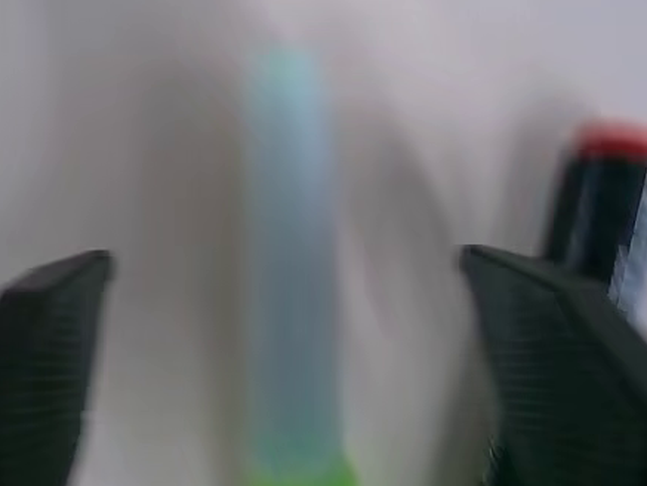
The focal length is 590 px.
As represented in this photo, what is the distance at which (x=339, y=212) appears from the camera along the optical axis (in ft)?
0.405

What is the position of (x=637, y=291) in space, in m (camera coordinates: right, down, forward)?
(0.059, 0.009, 0.117)

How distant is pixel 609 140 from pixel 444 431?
67mm

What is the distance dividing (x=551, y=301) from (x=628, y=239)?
50 millimetres

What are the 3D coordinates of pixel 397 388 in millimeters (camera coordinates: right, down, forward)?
(14, 29, 120)

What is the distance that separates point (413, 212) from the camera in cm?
12.5

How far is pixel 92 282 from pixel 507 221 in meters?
0.083

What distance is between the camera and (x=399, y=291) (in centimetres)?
12.3

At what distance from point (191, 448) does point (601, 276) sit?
0.085 meters

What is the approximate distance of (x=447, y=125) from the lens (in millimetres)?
128

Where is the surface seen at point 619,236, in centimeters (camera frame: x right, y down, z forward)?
(5.6, -0.1, 11.7)

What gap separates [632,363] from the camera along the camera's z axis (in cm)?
6.8

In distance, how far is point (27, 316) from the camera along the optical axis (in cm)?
6.8

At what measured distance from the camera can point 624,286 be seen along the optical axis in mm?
116

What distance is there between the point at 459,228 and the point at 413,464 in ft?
0.157

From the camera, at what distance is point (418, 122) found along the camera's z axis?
127 mm

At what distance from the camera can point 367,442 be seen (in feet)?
0.390
